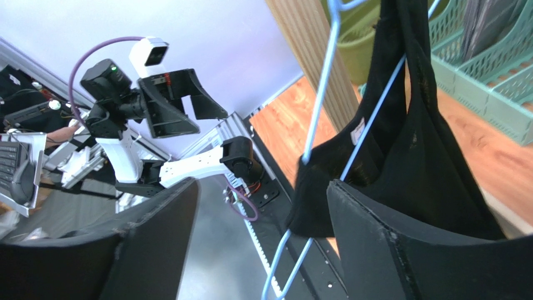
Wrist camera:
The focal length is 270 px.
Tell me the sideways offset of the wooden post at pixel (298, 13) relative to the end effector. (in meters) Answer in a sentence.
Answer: The horizontal offset in the image from the tool tip to the wooden post at pixel (298, 13) is 0.037 m to the right.
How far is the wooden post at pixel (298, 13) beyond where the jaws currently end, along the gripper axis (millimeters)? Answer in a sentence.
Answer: Only counting the approach direction, the wooden post at pixel (298, 13) is forward of the fingertip plane by 198 mm.
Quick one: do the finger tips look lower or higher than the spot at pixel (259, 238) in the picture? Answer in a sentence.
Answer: The finger tips are higher in the picture.
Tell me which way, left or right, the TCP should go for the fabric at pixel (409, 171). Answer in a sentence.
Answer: Relative to the gripper, the fabric at pixel (409, 171) is on the right.
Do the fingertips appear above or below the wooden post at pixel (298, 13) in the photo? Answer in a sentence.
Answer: In the photo, the fingertips are below the wooden post at pixel (298, 13).
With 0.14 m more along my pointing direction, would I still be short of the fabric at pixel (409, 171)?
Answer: no
